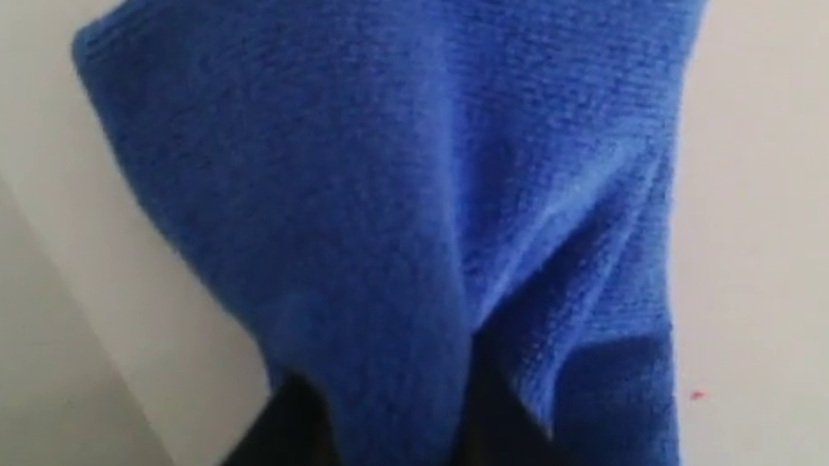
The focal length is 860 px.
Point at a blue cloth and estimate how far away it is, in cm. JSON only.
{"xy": [390, 103], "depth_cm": 9.8}
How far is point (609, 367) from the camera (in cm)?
12.5
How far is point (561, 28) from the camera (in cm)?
10.5
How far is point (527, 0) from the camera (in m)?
0.103
